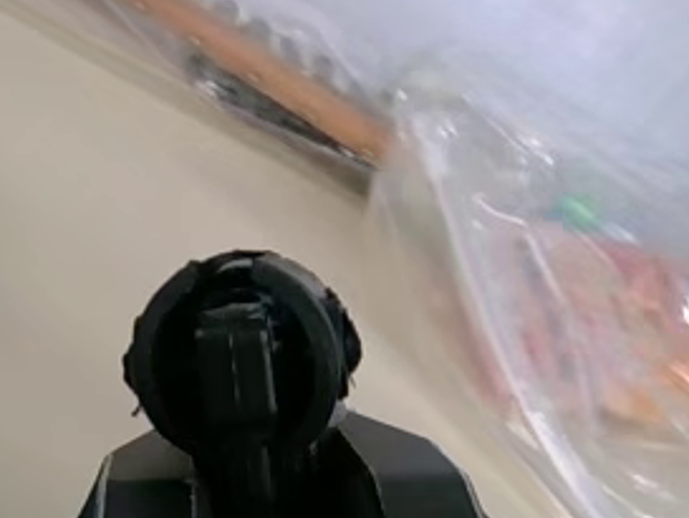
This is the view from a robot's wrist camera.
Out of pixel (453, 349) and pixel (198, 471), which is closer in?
pixel (198, 471)

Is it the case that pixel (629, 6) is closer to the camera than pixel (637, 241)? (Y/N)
N.

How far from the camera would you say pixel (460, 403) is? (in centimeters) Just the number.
38

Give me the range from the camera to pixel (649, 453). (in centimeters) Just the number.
43

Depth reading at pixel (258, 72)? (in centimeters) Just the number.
48

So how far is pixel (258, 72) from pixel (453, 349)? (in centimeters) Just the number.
17

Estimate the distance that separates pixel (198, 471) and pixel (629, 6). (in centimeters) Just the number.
69

